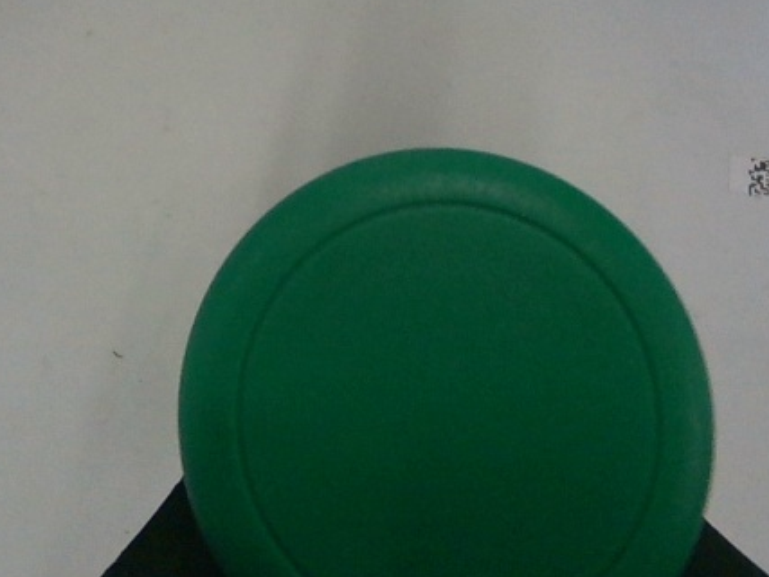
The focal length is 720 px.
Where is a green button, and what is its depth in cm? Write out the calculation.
Location: (445, 410)
Endpoints: (182, 381), (706, 381)
Size in the image = 706 - 182 = 524 px
True size ≈ 4.8 cm
Depth = focal length * true size / size in the image = 720 * 4.8 / 524 = 6.6 cm
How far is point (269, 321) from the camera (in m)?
0.064
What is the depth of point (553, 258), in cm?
6.5
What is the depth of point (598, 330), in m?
0.065
